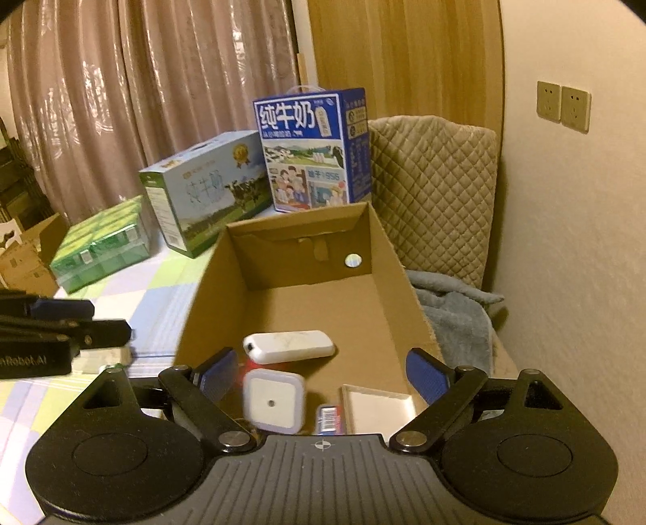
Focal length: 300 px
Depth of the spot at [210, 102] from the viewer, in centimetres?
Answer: That's 123.3 cm.
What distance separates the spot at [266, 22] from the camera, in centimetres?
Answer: It's 104.7 cm away.
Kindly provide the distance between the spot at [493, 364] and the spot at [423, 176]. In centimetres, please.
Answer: approx 49.9 cm
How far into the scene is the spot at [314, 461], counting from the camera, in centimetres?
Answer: Approximately 5.1 cm.
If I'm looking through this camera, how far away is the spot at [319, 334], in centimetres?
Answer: Somewhere near 38.0 cm.
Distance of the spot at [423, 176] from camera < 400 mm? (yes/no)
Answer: No
